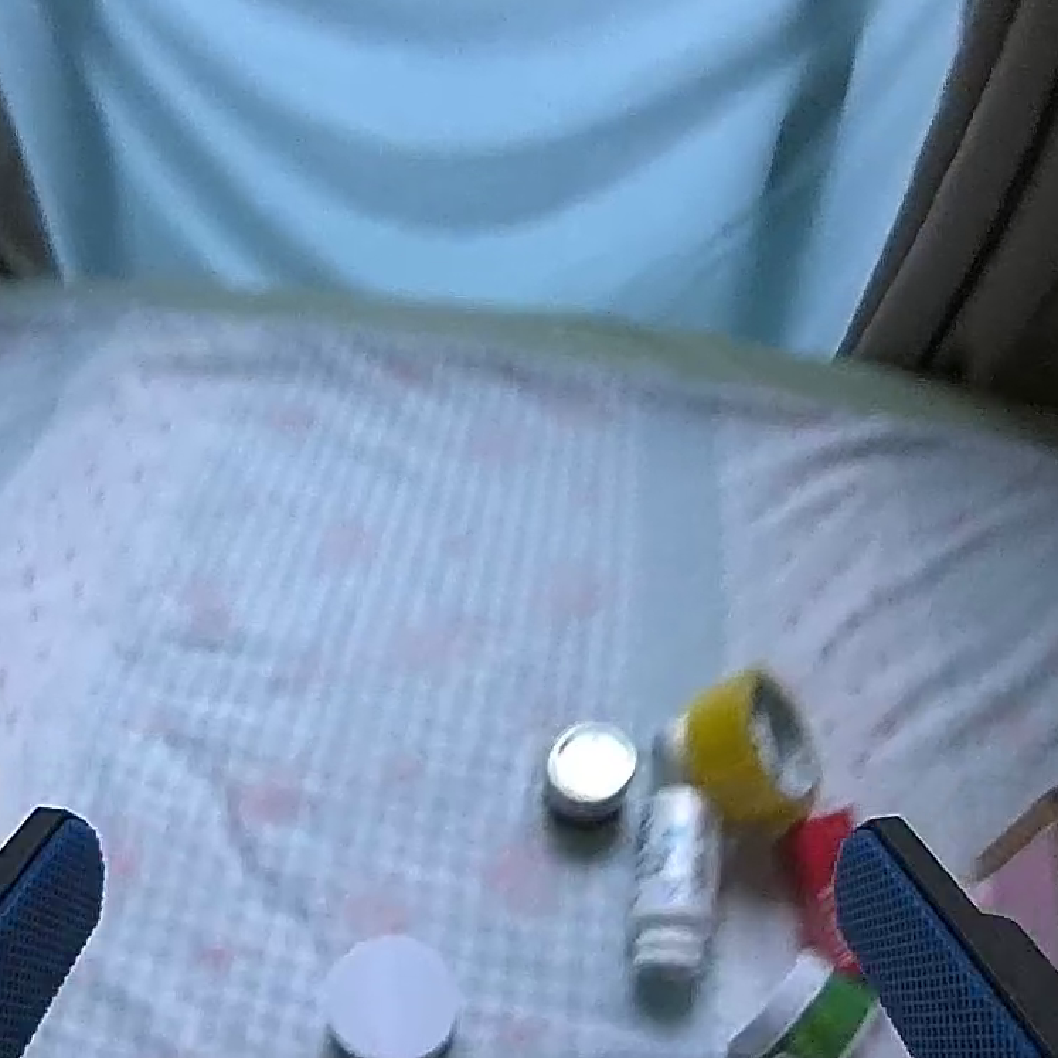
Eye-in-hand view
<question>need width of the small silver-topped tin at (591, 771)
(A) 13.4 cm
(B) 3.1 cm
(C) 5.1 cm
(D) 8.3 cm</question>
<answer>C</answer>
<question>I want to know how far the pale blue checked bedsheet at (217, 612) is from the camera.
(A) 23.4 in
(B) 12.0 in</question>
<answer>A</answer>
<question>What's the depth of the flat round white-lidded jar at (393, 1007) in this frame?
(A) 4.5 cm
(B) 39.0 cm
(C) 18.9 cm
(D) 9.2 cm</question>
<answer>B</answer>
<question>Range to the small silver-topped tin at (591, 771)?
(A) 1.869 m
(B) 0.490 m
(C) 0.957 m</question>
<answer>B</answer>
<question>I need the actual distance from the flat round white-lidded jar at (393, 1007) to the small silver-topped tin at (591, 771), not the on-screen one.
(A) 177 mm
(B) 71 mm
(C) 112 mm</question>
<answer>A</answer>
